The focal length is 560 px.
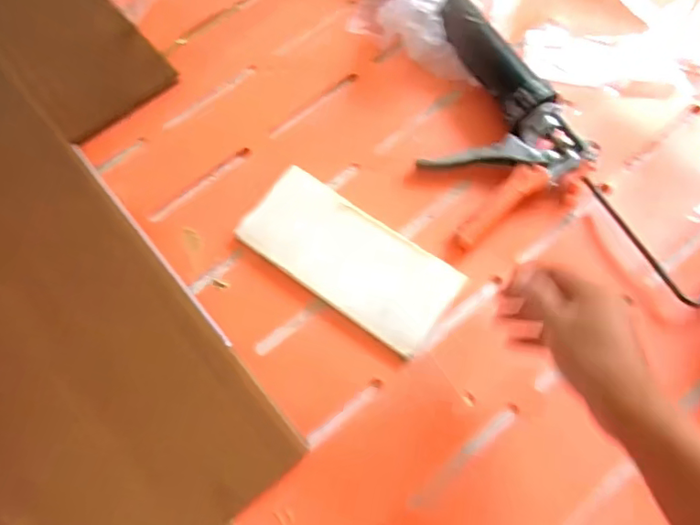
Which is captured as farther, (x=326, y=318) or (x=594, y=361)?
(x=326, y=318)

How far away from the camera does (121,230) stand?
592mm

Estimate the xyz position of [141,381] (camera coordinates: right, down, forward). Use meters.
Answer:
(-0.199, 0.114, 0.534)

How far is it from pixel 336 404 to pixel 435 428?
9.5cm

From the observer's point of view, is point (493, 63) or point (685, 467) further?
point (493, 63)

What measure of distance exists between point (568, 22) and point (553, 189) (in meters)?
0.26

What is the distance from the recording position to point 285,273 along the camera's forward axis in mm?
586

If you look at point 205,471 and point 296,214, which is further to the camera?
point 296,214

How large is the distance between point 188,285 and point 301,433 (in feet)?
0.62

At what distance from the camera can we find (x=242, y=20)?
0.73 metres

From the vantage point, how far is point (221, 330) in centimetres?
55.6

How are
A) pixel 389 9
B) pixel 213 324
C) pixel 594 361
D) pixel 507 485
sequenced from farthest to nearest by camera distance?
pixel 389 9
pixel 213 324
pixel 507 485
pixel 594 361

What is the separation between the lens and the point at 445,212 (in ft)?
2.01

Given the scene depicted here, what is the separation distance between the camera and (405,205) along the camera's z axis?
61.5 cm

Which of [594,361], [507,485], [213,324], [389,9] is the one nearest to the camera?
[594,361]

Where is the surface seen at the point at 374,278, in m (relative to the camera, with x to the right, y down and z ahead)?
(0.025, 0.016, 0.572)

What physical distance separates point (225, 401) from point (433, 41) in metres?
0.45

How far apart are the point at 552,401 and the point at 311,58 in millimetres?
486

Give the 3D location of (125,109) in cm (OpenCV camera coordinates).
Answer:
(-26.6, -18.2, 66.6)

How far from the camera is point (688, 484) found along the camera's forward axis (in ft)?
1.07

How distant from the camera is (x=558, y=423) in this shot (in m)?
0.51

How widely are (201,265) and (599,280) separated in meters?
0.41

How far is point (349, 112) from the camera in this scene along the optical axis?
649 millimetres
